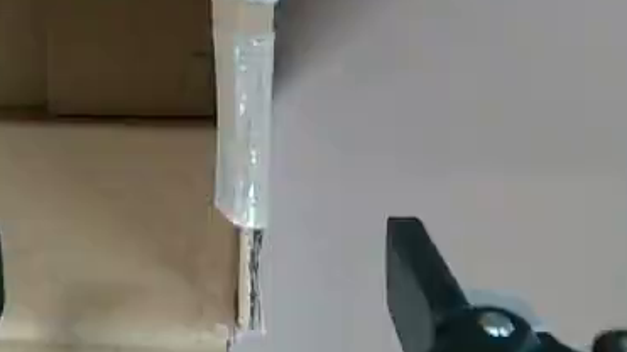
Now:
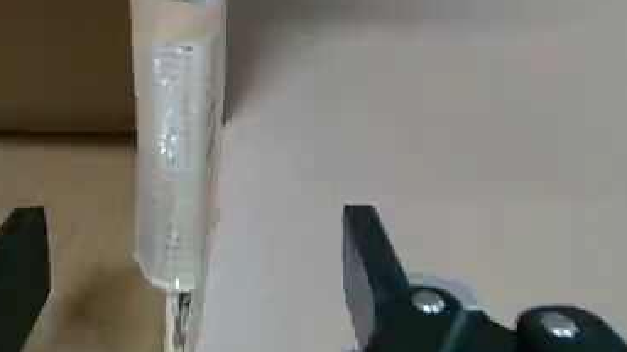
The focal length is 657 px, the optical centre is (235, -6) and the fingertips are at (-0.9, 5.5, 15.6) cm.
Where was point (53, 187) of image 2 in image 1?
[115, 161]
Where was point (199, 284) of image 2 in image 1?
[267, 224]
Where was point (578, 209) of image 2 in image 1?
[587, 180]
